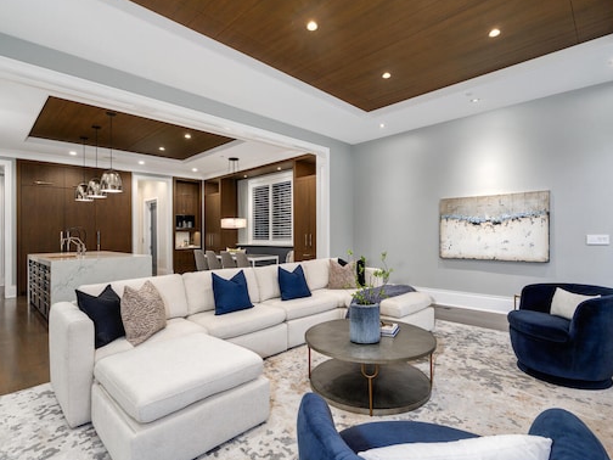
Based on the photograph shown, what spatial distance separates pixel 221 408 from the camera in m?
2.01

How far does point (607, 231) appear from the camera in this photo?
13.7ft

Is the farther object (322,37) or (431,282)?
(431,282)

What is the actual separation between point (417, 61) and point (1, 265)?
9163 millimetres

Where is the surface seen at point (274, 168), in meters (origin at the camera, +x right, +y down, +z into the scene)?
(-0.76, -1.46, 8.06)

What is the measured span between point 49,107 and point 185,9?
10.6ft

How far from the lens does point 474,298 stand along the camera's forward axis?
5294 millimetres

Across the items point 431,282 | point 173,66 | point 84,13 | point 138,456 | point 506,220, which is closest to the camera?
point 138,456

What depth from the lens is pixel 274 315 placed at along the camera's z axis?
137 inches

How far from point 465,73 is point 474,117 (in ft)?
4.39

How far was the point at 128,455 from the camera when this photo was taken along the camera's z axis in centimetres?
167

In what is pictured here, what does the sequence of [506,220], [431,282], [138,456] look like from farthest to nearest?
[431,282] → [506,220] → [138,456]

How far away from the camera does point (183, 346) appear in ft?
7.76

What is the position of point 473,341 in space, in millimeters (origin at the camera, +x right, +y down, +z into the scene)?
(1915, 1273, 3823)

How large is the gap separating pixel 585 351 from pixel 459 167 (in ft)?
11.4

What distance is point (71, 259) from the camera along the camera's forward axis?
4.63 meters

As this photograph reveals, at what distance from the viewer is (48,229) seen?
7363mm

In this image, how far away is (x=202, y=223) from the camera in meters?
9.93

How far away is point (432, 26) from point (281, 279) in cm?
309

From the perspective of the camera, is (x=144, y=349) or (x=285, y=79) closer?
(x=144, y=349)

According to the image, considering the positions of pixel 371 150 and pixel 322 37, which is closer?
pixel 322 37

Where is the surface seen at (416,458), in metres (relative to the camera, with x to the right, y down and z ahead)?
(0.27, 0.56, 0.82)

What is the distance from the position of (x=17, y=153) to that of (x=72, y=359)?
6919 millimetres
